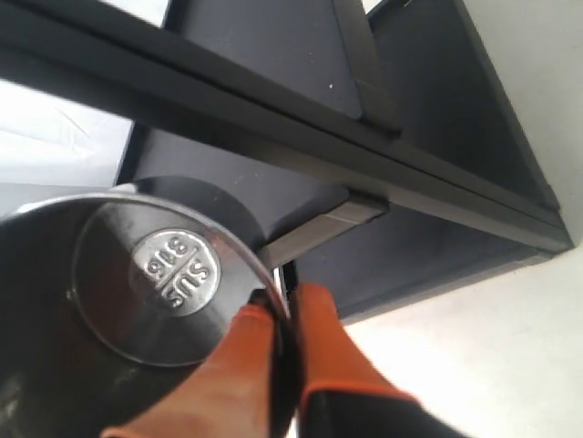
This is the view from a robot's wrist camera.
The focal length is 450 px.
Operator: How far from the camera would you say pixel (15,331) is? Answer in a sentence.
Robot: Its depth is about 12.7 cm.
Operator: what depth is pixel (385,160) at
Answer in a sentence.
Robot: I'd say 15.6 cm.
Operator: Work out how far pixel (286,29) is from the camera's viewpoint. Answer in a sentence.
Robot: It's roughly 18.5 cm from the lens.
